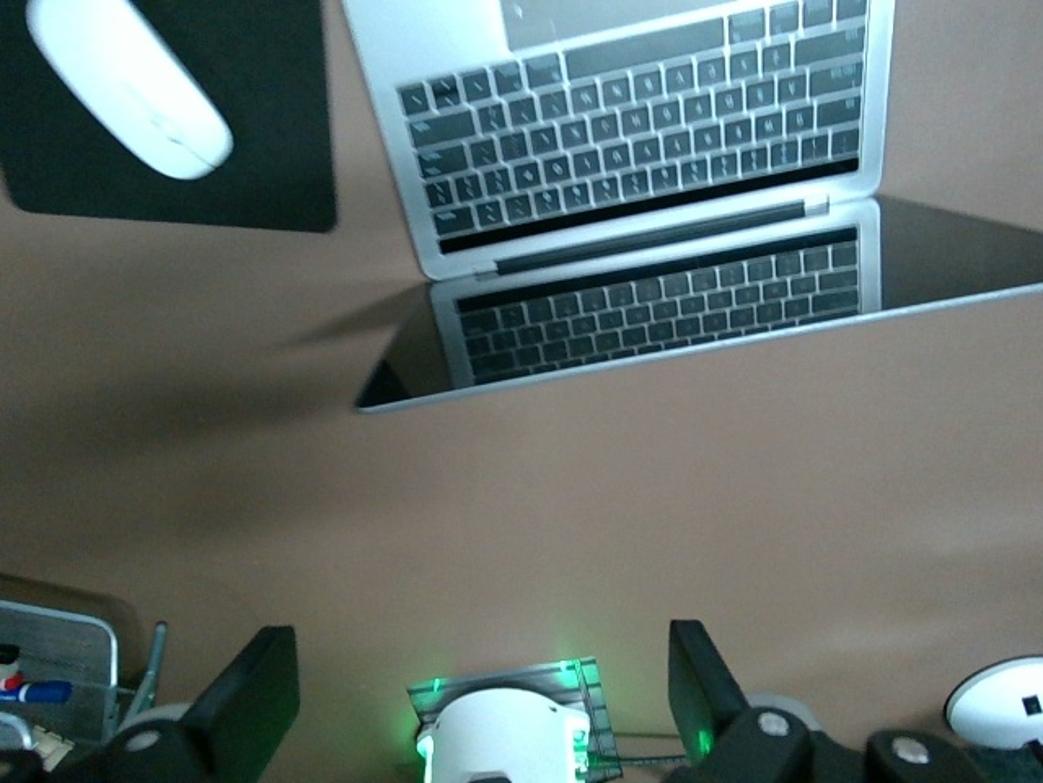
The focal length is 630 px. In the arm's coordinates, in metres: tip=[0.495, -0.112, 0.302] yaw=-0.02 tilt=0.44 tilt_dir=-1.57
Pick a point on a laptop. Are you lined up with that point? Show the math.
Laptop: pixel (652, 147)
Where the gripper would land: (499, 372)
Error right in the picture ≈ 0.093 m
Error up in the picture ≈ 0.074 m
Picture right, in the arm's axes = (cos(yaw), sin(yaw)) = (cos(-0.02), sin(-0.02)) = (1.000, -0.020)
Picture up, in the arm's axes = (-sin(yaw), cos(yaw)) = (0.020, 1.000)
Move = error right × picture right + error up × picture up = 0.093 × (1.000, -0.020) + 0.074 × (0.020, 1.000) = (0.094, 0.072) m
Target = tip + move = (0.495, -0.112) + (0.094, 0.072) = (0.589, -0.040) m
Length of the move = √(0.094² + 0.072²) = 0.118 m
Lined up (within 0.02 m)? 0.118 ≥ 0.02, so no
